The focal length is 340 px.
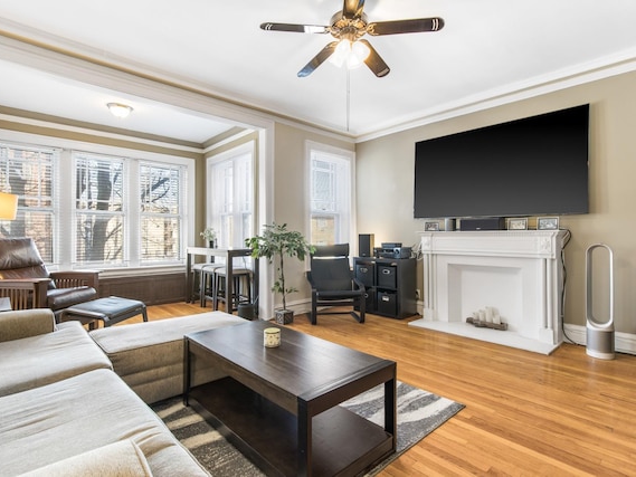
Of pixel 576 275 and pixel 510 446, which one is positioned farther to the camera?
pixel 576 275

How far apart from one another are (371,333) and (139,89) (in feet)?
11.2

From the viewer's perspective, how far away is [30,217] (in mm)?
4482

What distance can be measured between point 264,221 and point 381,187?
73.7 inches

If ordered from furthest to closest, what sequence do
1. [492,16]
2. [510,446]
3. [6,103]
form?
1. [6,103]
2. [492,16]
3. [510,446]

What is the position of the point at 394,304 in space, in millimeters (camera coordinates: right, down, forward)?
(977, 850, 4422)

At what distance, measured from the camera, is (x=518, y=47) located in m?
2.97

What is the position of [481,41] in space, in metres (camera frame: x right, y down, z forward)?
(1.36, -1.64, 2.88)

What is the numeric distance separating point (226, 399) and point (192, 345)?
0.38m

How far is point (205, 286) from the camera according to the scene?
17.5 feet

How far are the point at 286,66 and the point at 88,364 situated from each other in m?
2.90

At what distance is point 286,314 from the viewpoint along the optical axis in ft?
13.8

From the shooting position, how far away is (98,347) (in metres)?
1.94

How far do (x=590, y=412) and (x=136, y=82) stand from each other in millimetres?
4368

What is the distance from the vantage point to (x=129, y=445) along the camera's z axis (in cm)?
74

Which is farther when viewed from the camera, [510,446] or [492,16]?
[492,16]

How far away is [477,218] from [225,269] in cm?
322

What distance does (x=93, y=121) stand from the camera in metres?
4.81

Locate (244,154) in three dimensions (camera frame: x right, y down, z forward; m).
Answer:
(-1.10, -1.25, 5.10)

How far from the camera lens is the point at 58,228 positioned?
4.66m

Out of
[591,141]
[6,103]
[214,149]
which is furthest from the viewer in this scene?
[214,149]

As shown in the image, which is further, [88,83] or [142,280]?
[142,280]

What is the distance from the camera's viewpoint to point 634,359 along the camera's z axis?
9.81 feet
